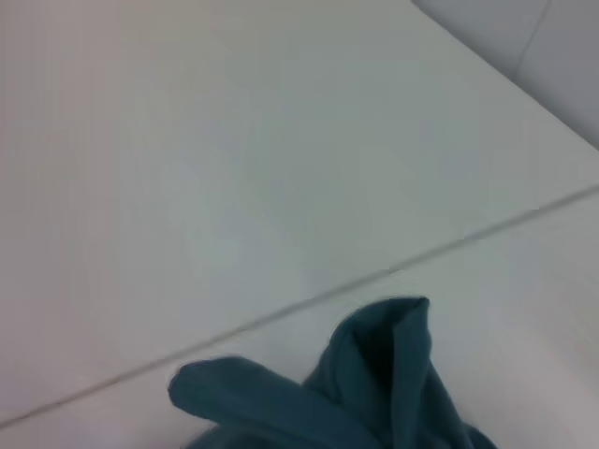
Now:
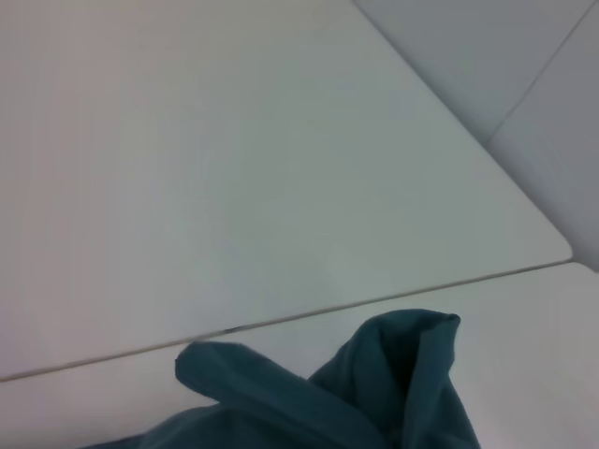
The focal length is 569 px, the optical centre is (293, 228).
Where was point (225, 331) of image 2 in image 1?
[279, 312]
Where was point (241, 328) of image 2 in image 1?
[294, 308]
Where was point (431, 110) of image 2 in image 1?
[452, 54]
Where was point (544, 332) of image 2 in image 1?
[593, 257]
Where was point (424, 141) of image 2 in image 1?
[448, 88]
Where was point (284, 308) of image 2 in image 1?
[331, 279]
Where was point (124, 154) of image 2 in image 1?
[163, 164]
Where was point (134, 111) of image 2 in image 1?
[164, 121]
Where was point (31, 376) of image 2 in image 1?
[119, 376]
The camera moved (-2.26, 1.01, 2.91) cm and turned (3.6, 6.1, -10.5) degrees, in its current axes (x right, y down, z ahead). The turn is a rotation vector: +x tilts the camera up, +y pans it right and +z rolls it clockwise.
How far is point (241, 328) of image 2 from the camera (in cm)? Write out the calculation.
Same point in image 1: (294, 308)
Lens distortion: small
Corrected for the turn = (294, 308) rotated by (-3.6, -6.1, 10.5) degrees = (215, 339)
Disparity in x = 215 - 241 = -26 px
Pixels from centre = 215 - 293 = -78 px
Depth = (focal length · move right - pixels from centre · move ahead) / disparity = (569 · (-2.26) - (-78) · 2.91) / (-26) = (-1285.94 - (-226.98)) / (-26) = -1058.96 / (-26) = 40.7 cm
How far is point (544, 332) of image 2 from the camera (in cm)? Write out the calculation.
Same point in image 1: (593, 257)
Lens distortion: small
Corrected for the turn = (593, 257) rotated by (-3.6, -6.1, 10.5) degrees = (509, 337)
Disparity in x = 509 - 544 = -35 px
Pixels from centre = 509 - 293 = 216 px
Depth = (focal length · move right - pixels from centre · move ahead) / disparity = (569 · (-2.26) - 216 · 2.91) / (-35) = (-1285.94 - 628.56) / (-35) = -1914.5 / (-35) = 54.7 cm
